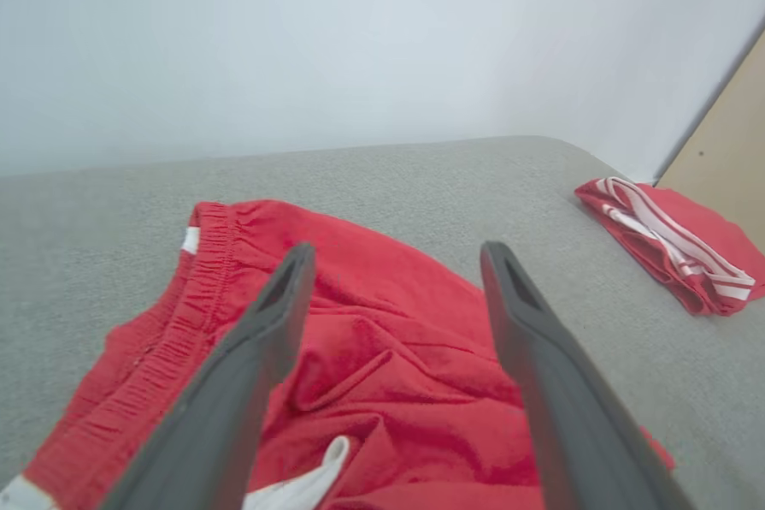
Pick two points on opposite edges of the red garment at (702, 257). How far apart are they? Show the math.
Actual size ~ 14.8 cm
Edge pixels: (625, 180), (746, 302)
Size in the image = sqrt((746 - 625)**2 + (302 - 180)**2) = 172 px
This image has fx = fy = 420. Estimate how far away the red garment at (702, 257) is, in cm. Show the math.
Depth = focal length * actual size / size in the image = 420 * 14.8 / 172 = 36.1 cm
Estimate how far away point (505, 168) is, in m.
0.525
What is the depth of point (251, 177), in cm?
35.4
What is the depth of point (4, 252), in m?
0.225
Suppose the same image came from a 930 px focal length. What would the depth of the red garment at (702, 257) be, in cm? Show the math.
Depth = focal length * actual size / size in the image = 930 * 14.8 / 172 = 80.0 cm
